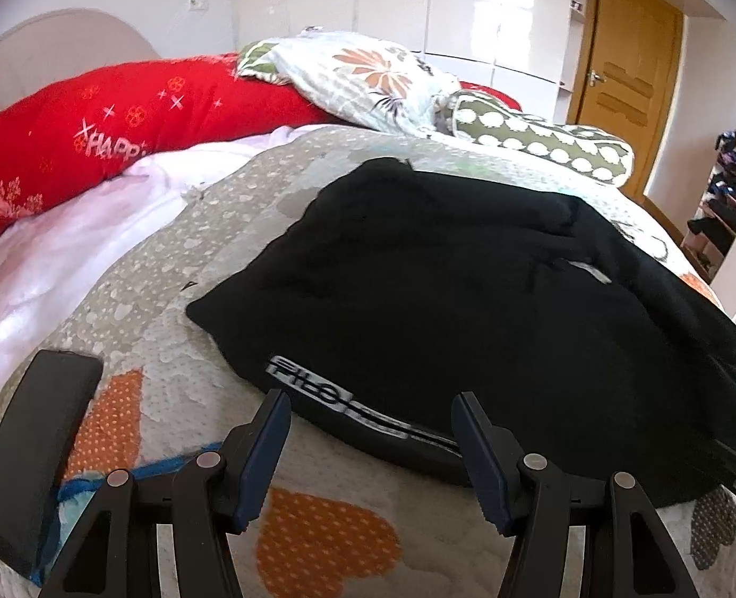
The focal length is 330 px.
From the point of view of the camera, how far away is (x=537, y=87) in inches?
60.71

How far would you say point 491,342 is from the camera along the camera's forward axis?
18.6 centimetres

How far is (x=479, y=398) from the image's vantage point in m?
0.157

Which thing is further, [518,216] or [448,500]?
[518,216]

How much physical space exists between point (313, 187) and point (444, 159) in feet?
0.714

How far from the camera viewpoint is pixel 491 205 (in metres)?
0.282

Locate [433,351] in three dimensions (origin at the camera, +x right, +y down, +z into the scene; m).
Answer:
(0.036, 0.029, 0.178)

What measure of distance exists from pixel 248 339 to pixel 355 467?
92mm

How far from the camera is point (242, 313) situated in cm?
18.8

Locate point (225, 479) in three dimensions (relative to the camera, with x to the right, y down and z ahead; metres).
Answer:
(-0.036, 0.045, 0.067)

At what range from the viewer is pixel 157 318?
0.657ft

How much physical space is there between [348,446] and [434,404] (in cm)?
4.8

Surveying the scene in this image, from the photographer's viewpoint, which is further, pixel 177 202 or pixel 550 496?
pixel 177 202

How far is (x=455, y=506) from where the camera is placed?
0.401ft

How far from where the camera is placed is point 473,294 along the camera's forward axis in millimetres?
217

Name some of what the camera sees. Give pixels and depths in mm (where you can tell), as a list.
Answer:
- black pants (480, 313): 203 mm
- dark phone (34, 451)
- quilt (332, 552): 105 mm

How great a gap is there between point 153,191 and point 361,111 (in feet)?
1.288

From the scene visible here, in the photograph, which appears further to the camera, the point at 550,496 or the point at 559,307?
the point at 559,307
